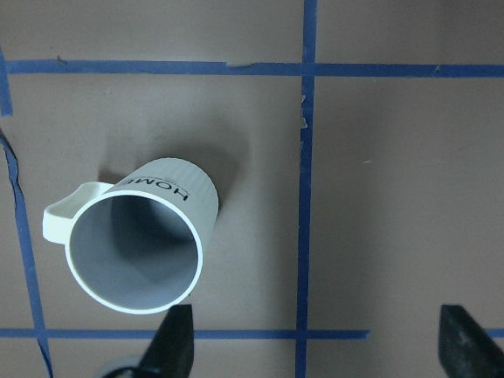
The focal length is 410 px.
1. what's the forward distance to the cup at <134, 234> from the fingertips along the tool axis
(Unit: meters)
Approximately 0.167 meters.
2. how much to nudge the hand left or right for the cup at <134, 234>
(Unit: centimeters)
I'd say 13.3 centimeters left.
